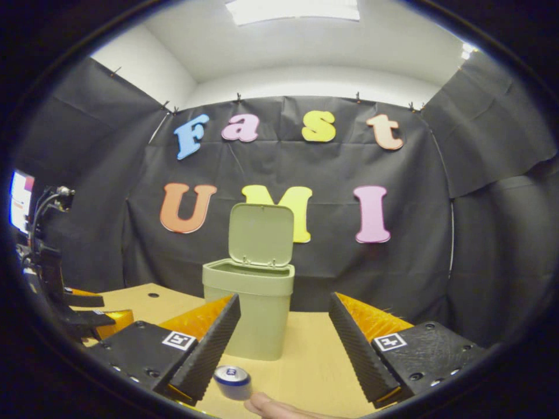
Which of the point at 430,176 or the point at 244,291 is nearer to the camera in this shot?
the point at 244,291

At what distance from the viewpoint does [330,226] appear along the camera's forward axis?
83.8cm

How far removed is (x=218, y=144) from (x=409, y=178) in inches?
43.35

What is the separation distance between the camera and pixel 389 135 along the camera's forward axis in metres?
0.832

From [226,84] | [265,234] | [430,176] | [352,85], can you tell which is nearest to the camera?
[265,234]

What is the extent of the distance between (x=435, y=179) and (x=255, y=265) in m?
1.000

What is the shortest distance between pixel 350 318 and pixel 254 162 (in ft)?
3.267

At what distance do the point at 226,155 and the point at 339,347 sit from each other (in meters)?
1.160

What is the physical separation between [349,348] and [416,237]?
87.5 centimetres

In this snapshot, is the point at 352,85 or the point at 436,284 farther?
the point at 352,85

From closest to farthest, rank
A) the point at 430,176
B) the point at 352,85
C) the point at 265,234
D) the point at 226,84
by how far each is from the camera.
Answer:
the point at 265,234 → the point at 430,176 → the point at 352,85 → the point at 226,84

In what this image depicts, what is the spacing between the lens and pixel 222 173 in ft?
3.234

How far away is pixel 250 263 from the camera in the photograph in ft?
1.756

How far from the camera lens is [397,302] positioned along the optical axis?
2.149 feet

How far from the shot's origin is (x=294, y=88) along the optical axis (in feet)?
4.082

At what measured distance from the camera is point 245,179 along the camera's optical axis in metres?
0.976

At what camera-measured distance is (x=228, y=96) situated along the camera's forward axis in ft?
3.888

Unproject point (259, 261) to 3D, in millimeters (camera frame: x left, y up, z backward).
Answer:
(62, -177, -543)

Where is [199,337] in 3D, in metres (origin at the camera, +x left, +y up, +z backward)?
(0.046, -0.079, -0.071)

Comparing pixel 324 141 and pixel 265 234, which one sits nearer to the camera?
pixel 265 234

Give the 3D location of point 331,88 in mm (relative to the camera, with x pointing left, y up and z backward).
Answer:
(-400, 1112, -1137)

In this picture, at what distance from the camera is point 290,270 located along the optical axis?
45.7 centimetres

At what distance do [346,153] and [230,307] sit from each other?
0.977 metres
